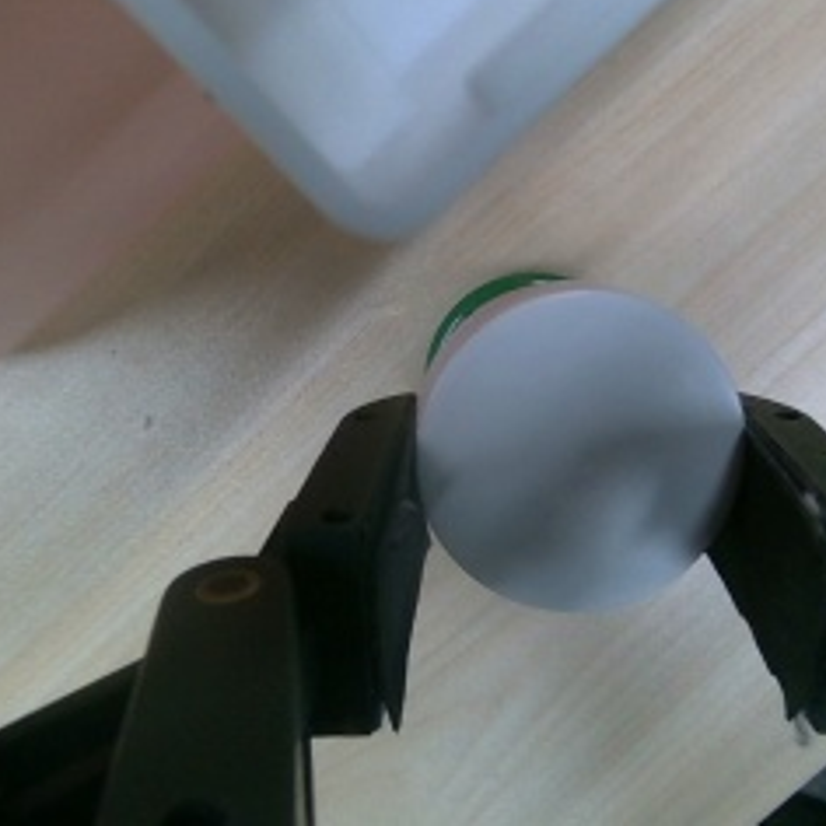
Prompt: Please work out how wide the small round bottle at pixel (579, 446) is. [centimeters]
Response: About 4.0 cm

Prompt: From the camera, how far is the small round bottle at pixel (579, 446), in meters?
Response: About 0.091 m

